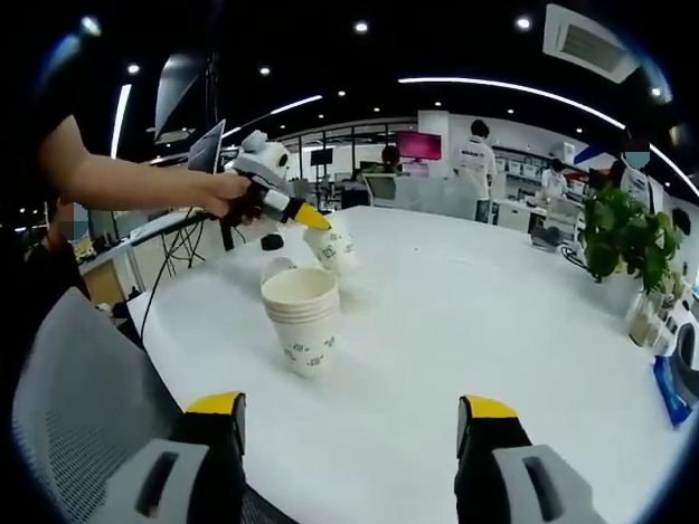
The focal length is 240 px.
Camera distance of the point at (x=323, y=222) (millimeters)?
309 millimeters
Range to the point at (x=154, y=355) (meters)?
0.221 meters
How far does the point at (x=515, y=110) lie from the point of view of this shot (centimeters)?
312.1 centimeters
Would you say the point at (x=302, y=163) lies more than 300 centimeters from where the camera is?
Yes
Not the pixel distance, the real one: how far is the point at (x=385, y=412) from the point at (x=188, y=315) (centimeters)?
31.6 centimeters
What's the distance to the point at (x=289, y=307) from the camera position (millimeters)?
188 millimeters
